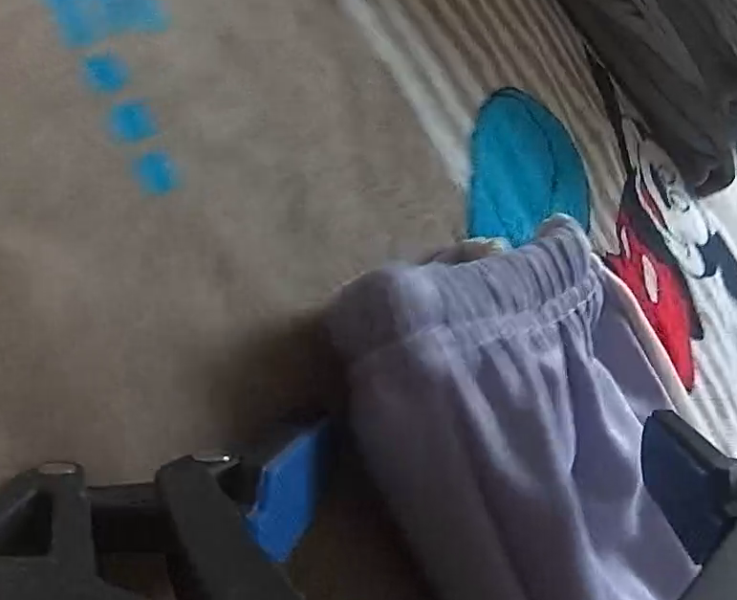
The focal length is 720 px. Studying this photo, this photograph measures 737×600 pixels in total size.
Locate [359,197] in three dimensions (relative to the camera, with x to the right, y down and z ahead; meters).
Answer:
(-0.003, -0.028, 0.194)

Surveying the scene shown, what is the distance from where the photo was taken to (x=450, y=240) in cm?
21.6

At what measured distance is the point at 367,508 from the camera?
0.154 m

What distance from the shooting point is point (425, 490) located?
0.138 m

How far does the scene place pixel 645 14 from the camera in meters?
0.395

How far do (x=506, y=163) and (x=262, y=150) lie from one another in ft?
0.390

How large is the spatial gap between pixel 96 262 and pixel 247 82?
0.227 feet

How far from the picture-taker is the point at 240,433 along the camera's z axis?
14.1 cm

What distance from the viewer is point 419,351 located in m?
0.141

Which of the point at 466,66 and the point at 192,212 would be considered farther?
the point at 466,66

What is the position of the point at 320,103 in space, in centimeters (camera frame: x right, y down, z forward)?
(-1.4, -5.4, 19.4)

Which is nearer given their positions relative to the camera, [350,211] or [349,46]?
[350,211]

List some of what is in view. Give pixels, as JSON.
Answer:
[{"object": "lavender pants", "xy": [519, 399]}]

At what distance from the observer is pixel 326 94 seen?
0.649 ft

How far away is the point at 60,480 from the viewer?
9.6cm

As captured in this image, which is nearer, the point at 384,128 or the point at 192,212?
the point at 192,212

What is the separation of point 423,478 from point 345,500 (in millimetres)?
21

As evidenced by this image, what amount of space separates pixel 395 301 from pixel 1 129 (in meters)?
0.086
